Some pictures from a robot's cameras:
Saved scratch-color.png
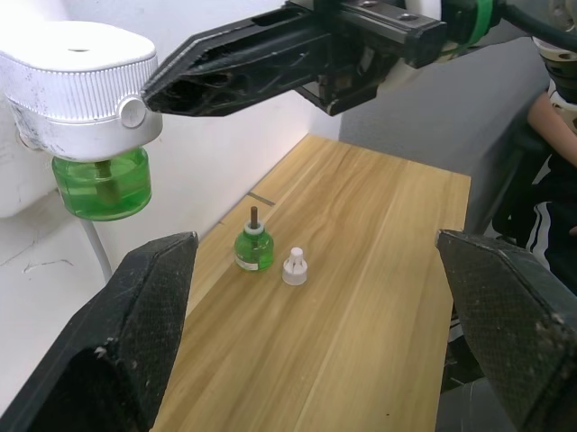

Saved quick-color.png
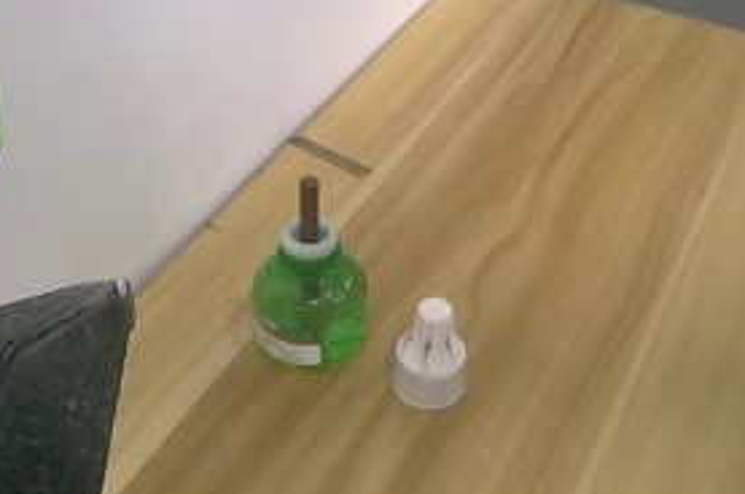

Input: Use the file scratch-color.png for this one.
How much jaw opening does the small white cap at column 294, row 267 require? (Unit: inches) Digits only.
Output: 1.1
